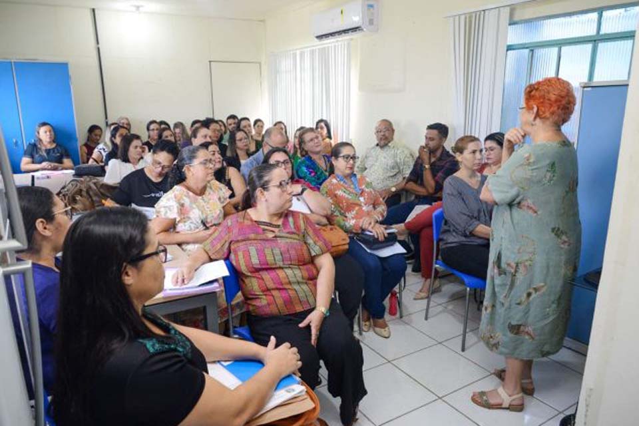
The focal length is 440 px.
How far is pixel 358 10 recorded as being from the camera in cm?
535

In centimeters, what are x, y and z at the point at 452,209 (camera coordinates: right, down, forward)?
(90, -2, 294)

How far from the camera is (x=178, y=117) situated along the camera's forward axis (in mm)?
7844

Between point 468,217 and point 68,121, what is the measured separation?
241 inches

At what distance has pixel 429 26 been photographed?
4805mm

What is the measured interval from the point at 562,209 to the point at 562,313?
1.66ft

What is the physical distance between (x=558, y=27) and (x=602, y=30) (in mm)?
394

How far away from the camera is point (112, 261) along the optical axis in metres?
1.03

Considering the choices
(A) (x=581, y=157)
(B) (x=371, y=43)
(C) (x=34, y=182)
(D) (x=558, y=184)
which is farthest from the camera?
(B) (x=371, y=43)

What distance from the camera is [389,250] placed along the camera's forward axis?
2986 millimetres

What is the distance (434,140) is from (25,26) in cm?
632

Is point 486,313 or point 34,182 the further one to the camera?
point 34,182

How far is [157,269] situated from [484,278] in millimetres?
2163

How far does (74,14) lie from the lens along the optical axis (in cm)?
682

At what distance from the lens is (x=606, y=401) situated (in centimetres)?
152

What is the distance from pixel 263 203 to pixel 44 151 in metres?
5.29

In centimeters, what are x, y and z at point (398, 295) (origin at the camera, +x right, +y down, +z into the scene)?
(61, 63, 336)

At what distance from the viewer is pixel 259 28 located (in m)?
8.26

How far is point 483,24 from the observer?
4.12 metres

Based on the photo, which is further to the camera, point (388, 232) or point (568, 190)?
point (388, 232)

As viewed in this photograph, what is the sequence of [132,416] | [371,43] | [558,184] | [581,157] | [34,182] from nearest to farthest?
[132,416] < [558,184] < [581,157] < [34,182] < [371,43]

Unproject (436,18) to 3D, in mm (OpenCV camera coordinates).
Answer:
(1262, -2104, 4707)

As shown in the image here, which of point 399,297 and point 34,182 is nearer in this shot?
point 399,297
